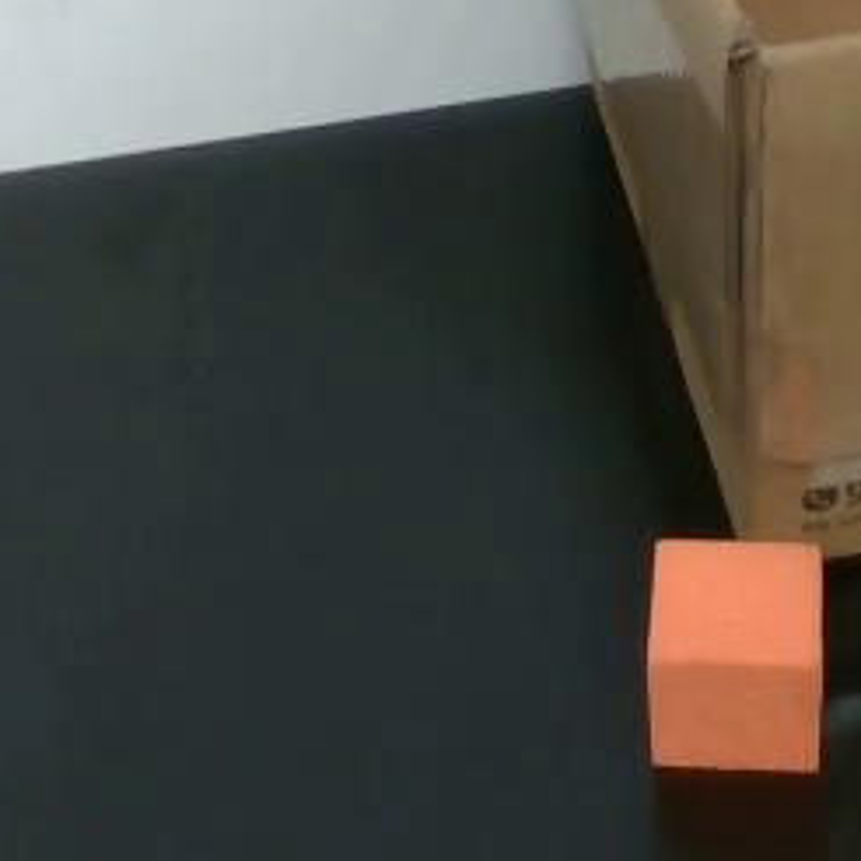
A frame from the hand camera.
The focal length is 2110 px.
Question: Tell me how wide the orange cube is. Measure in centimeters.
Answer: I'd say 4 centimeters.

